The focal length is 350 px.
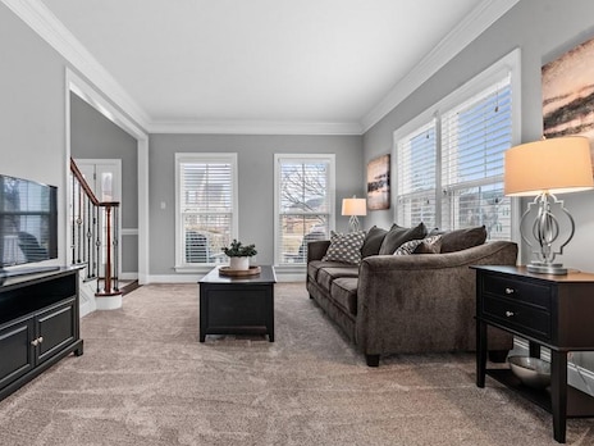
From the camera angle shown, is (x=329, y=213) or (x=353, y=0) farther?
(x=329, y=213)

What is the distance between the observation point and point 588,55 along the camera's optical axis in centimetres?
208

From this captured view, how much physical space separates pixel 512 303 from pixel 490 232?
1.31 meters

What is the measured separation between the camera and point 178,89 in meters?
4.41

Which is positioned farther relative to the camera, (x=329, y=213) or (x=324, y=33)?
(x=329, y=213)

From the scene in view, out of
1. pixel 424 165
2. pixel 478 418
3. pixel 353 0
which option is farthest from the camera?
pixel 424 165

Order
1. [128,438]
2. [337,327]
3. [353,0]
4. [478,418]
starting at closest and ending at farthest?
[128,438], [478,418], [353,0], [337,327]

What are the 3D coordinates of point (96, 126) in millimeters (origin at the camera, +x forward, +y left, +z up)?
(5985, 3585, 1720)

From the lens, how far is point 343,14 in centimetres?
296

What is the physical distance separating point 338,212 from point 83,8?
4.51 meters

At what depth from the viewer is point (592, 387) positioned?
207 cm

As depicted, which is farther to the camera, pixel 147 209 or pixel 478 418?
pixel 147 209

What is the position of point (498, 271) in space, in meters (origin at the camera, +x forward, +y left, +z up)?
(1.95, -1.05, -0.26)

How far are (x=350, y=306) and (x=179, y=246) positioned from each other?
4049 millimetres

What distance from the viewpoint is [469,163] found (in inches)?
132

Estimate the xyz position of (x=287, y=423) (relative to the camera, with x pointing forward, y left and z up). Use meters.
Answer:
(1.65, 0.05, -0.96)

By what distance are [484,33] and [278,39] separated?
1.73 meters

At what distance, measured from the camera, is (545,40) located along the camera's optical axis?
7.98ft

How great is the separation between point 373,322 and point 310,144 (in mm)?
4307

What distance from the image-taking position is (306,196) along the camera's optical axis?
6199 mm

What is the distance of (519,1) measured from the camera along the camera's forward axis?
267 centimetres

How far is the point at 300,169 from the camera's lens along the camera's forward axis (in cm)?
618

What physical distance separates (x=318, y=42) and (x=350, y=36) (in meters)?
0.30
